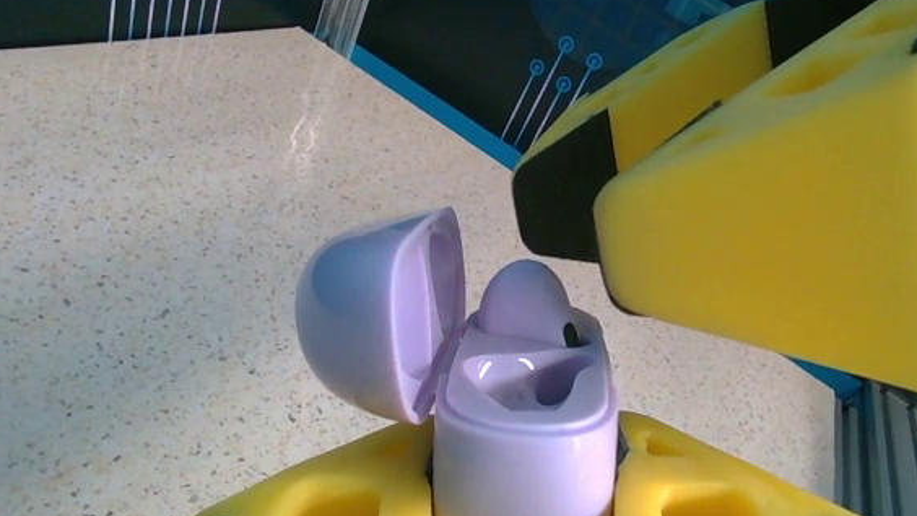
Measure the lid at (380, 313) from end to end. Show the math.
Actual span ≈ 2.2 cm
Edges: (380, 223), (380, 415)
Span in the image = 415 - 223 = 192 px
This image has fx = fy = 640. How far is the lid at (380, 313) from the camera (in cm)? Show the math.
Distance from the camera = focal length · actual span / span in the image = 640 · 2.2 / 192 = 7.3 cm
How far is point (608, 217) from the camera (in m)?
0.07
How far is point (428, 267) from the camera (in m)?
0.08
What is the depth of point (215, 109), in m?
0.54
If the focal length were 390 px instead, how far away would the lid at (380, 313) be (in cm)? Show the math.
Distance from the camera = focal length · actual span / span in the image = 390 · 2.2 / 192 = 4.5 cm
